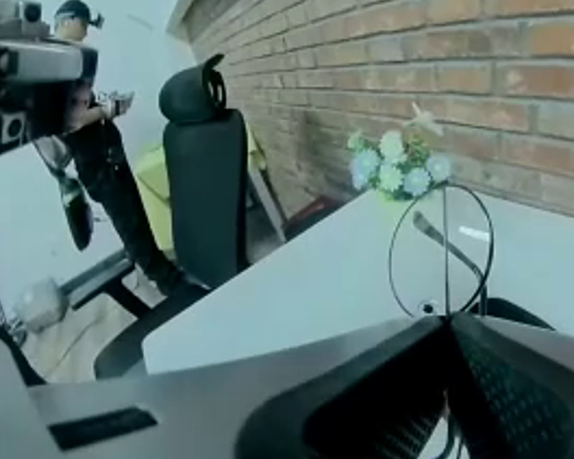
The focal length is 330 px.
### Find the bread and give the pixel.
I can't tell, because I don't see any bread.

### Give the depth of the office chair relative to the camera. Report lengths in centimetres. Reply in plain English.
By my estimate, the office chair is 95.1 cm from the camera.

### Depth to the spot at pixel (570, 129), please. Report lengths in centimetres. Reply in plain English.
The spot at pixel (570, 129) sits 30.4 cm from the camera.

